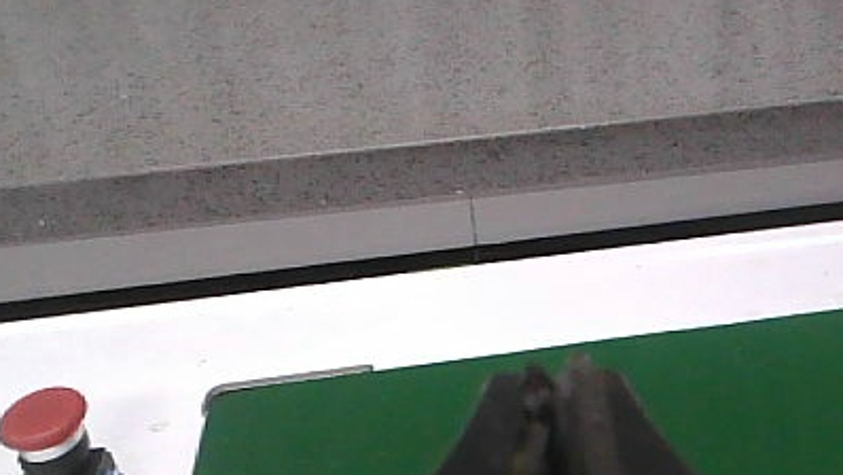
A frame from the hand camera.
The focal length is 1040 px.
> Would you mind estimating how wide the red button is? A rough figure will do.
Around 4 centimetres.
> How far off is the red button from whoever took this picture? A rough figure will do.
Around 47 centimetres.
